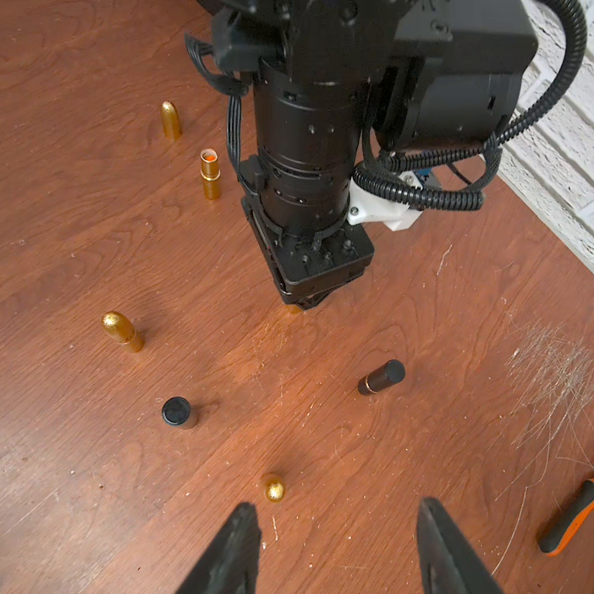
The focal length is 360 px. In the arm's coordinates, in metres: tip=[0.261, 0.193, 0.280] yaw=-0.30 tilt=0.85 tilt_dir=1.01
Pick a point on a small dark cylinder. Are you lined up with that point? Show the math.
Small dark cylinder: at (390, 372)
Where the gripper would land if it went straight down: (270, 481)
Gap right in the picture: about 0.097 m
Gap up in the picture: about 0.083 m
Picture right, in the arm's axes = (cos(yaw), sin(yaw)) = (cos(-0.30), sin(-0.30)) = (0.955, -0.296)
Picture up, in the arm's axes = (-sin(yaw), cos(yaw)) = (0.296, 0.955)
Move = gap right * picture right + gap up * picture up = 0.097 * (0.955, -0.296) + 0.083 * (0.296, 0.955) = (0.117, 0.051) m
Target = tip + move = (0.261, 0.193) + (0.117, 0.051) = (0.378, 0.244) m
Length of the move = sqrt(0.117^2 + 0.051^2) = 0.128 m
Lined up (within 0.02 m)? 0.128 >= 0.02, so no
